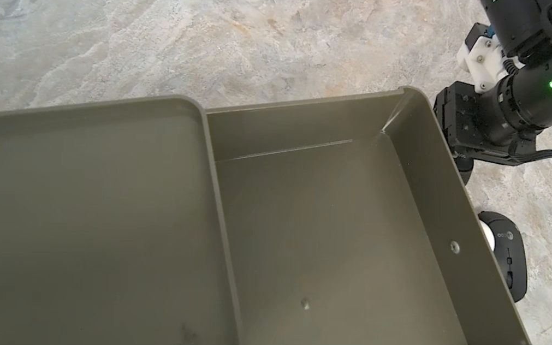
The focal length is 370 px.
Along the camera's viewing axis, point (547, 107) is 0.257 m out.
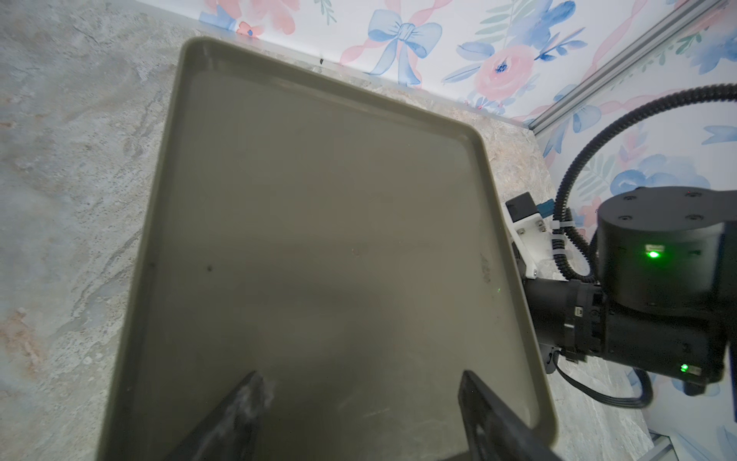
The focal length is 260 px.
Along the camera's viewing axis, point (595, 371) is 0.493 m out.
